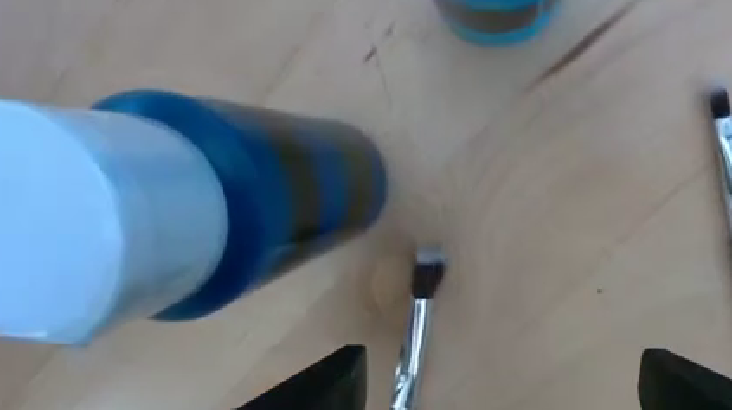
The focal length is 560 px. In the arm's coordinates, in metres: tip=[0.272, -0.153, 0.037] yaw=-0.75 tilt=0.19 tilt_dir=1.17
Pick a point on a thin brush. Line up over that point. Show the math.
Thin brush: at (428, 277)
Going straight down, the gripper lands at: (498, 313)
Error right in the image: about -0.019 m
Error up in the image: about 0.011 m
Image right, in the arm's axes = (cos(yaw), sin(yaw)) = (cos(-0.75), sin(-0.75)) = (0.732, -0.682)
Image up, in the arm's axes = (-sin(yaw), cos(yaw)) = (0.682, 0.732)
Move = error right * image right + error up * image up = -0.019 * (0.732, -0.682) + 0.011 * (0.682, 0.732) = (-0.006, 0.021) m
Goal = tip + move = (0.272, -0.153) + (-0.006, 0.021) = (0.266, -0.132) m
Distance to move = sqrt((-0.006)^2 + 0.021^2) = 0.022 m
Lined up to begin with (within 0.02 m)? 0.022 >= 0.02, so no
